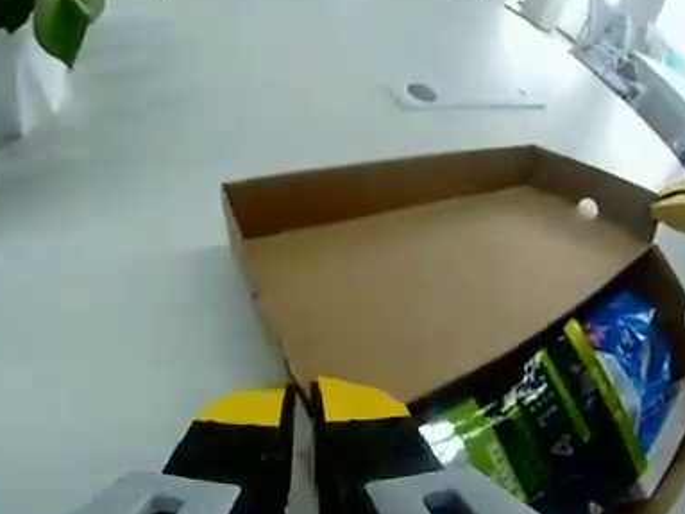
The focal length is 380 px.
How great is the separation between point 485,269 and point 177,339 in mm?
190

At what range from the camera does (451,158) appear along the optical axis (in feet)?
0.95

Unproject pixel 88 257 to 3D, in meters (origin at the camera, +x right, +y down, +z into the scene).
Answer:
(-0.180, 0.005, 0.227)

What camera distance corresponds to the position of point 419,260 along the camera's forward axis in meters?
0.22

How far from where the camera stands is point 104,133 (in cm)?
29.4

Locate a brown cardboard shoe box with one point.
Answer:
(678, 489)

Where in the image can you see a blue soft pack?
(621, 364)

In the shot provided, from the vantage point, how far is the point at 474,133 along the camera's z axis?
0.41 metres

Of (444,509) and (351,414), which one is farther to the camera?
(351,414)

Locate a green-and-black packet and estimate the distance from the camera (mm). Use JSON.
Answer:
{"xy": [544, 418], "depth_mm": 171}

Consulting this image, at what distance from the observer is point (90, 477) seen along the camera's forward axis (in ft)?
0.50

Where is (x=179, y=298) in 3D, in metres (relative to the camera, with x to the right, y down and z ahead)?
(-0.105, 0.029, 0.230)

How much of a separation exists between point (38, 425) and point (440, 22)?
84.6cm

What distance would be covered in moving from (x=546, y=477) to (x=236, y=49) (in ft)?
1.73

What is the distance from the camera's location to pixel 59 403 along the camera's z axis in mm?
169

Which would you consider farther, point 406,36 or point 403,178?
point 406,36

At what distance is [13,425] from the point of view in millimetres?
149

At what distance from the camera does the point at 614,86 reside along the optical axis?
6.700 ft

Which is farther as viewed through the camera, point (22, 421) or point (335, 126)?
point (335, 126)

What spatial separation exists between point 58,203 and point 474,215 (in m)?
0.34
